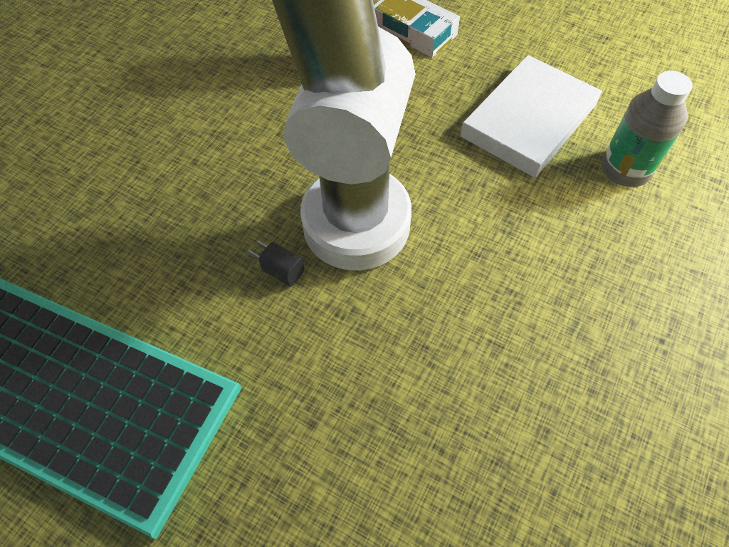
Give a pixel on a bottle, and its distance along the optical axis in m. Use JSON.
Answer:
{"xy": [648, 130], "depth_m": 0.549}

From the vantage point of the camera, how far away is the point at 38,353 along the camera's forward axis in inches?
20.28

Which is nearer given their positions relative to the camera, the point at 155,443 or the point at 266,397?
the point at 155,443

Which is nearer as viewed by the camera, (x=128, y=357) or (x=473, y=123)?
(x=128, y=357)

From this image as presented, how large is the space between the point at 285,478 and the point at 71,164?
1.341ft

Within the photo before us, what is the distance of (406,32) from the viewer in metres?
0.71

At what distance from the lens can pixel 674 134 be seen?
0.55 meters

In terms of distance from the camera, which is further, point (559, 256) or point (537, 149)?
point (537, 149)

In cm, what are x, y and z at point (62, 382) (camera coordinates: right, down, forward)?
(-25.3, 9.1, 49.9)

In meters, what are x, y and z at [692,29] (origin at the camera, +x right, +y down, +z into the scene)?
(0.403, -0.300, 0.733)

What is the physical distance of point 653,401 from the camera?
1.647ft

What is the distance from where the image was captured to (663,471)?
18.65 inches

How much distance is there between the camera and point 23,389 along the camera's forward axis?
0.50 m

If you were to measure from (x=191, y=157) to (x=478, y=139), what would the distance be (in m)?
0.31

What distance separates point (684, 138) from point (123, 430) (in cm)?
62.8

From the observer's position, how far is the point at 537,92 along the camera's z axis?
652 millimetres

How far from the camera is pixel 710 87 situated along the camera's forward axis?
2.244 ft

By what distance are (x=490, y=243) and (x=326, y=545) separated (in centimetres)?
30.9
